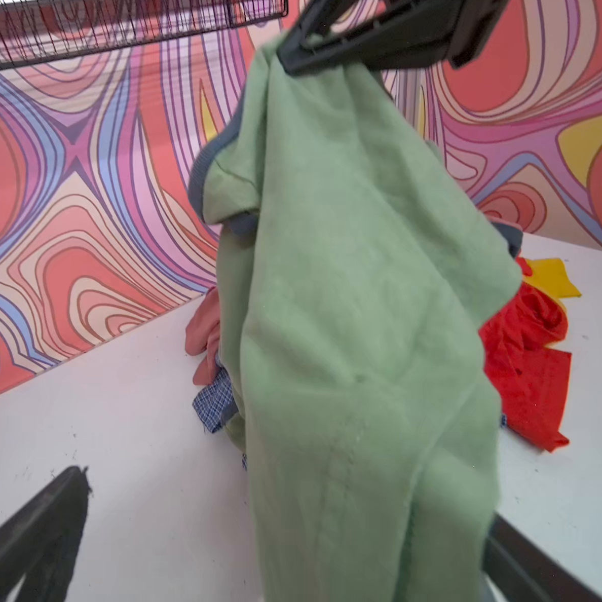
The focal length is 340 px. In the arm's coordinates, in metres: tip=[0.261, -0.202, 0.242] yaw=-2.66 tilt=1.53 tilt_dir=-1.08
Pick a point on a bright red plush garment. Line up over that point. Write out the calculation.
Bright red plush garment: pixel (527, 370)
Spot straight below the gripper: below the picture
Gap right in the picture ~ 0.277 m
Gap up in the picture ~ 0.226 m
Picture right, in the arm's axes = (cos(yaw), sin(yaw)) = (cos(-2.66), sin(-2.66)) = (-0.886, -0.463)
Picture up, in the arm's axes = (-sin(yaw), cos(yaw)) = (0.463, -0.886)
Move = gap right * picture right + gap up * picture up = 0.277 * (-0.886, -0.463) + 0.226 * (0.463, -0.886) = (-0.141, -0.328) m
New position = tip + move = (0.261, -0.202) + (-0.141, -0.328) = (0.120, -0.530) m
Distance to move = sqrt((-0.141)**2 + (-0.328)**2) = 0.357 m
Already lined up (within 0.02 m)? 0.357 >= 0.02, so no
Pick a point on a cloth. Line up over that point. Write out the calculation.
Cloth: pixel (372, 271)
Spot straight below the gripper: below the picture
Gap right in the picture ~ 0.053 m
Gap up in the picture ~ 0.059 m
Picture right, in the arm's axes = (cos(yaw), sin(yaw)) = (cos(-2.66), sin(-2.66)) = (-0.886, -0.463)
Picture up, in the arm's axes = (-sin(yaw), cos(yaw)) = (0.463, -0.886)
Move = gap right * picture right + gap up * picture up = 0.053 * (-0.886, -0.463) + 0.059 * (0.463, -0.886) = (-0.020, -0.077) m
New position = tip + move = (0.261, -0.202) + (-0.020, -0.077) = (0.241, -0.279) m
Distance to move = sqrt((-0.020)**2 + (-0.077)**2) = 0.080 m
Already lined up (within 0.02 m)? 0.080 >= 0.02, so no
